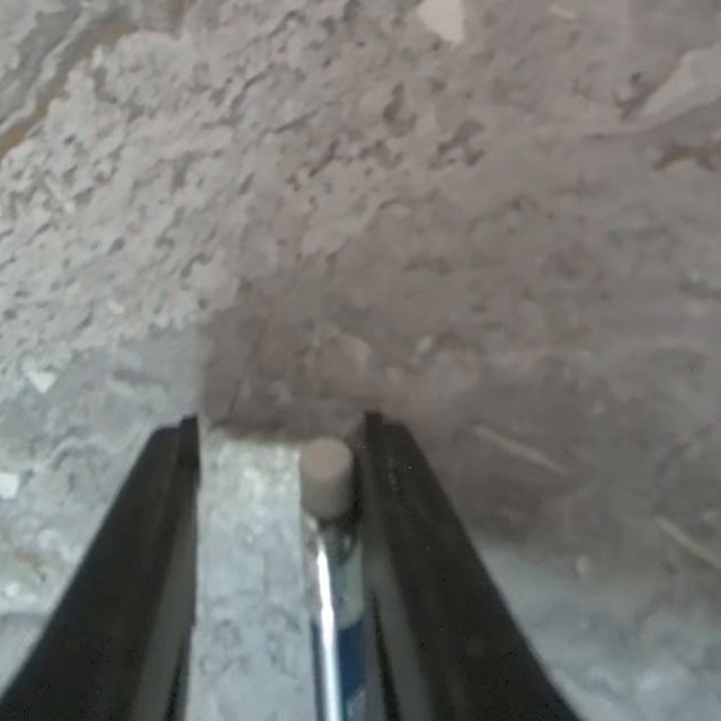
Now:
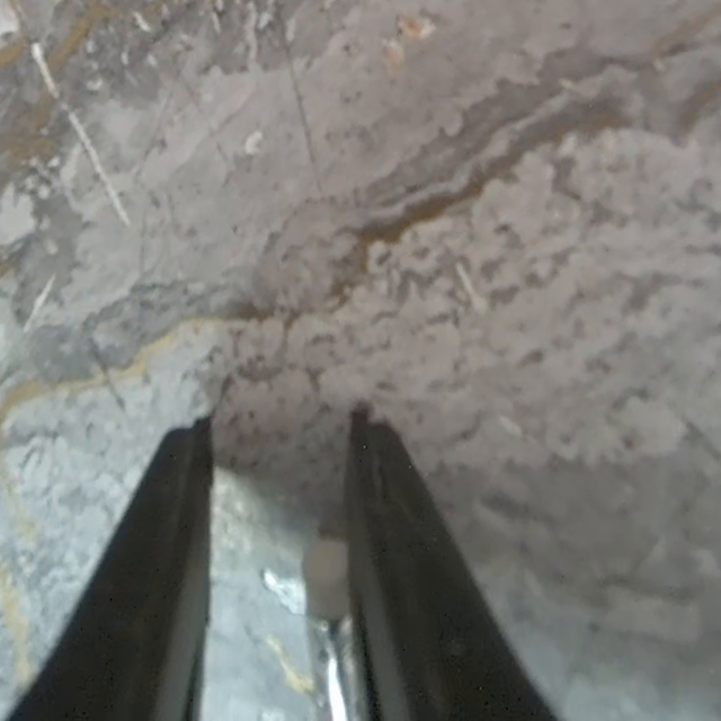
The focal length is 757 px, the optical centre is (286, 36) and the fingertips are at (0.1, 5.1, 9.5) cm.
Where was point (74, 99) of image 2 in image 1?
out of view
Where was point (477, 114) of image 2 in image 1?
[28, 46]
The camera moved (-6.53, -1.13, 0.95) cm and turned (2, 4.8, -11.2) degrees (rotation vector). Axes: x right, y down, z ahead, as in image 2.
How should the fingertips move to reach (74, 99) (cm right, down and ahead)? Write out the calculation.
Match in image 1: out of view, so can't triangulate
Depth by eye ~ 10.1 cm
Right of the camera = (x - centre x) * depth / focal length = (74 - 286) * 10.1 / 757 = -2.8 cm
Down from the camera = (y - centre y) * depth / focal length = (99 - 36) * 10.1 / 757 = 0.8 cm
Offset = (right, down, depth) - fingertips = (-2.8, 0.8, 10.1) - (0.1, 5.1, 9.5) = (-2.9, -4.3, 0.6) cm
Would closing now pinch that exact spot? no
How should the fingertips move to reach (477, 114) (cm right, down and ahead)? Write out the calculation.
Match in image 1: (28, 46)
Lens distortion: small
Without the rotation = (28, 46) rotated by (-2, -4.8, 11.2) degrees = (-44, 15)
Disparity in x = -44 - 477 = -521 px
Pixels from centre = -44 - 286 = -330 px
Depth = (focal length * move right - pixels from centre * move ahead) / disparity = (757 * (-6.53) - (-330) * 0.95) / (-521) = (-4943.21 - (-313.5)) / (-521) = -4629.71 / (-521) = 8.9 cm
Right of the camera = (x - centre x) * depth / focal length = (477 - 286) * 8.9 / 757 = 2.2 cm
Down from the camera = (y - centre y) * depth / focal length = (114 - 36) * 8.9 / 757 = 0.9 cm
Offset = (right, down, depth) - fingertips = (2.2, 0.9, 8.9) - (0.1, 5.1, 9.5) = (2.1, -4.2, -0.6) cm
Would closing now pinch that exact spot? no
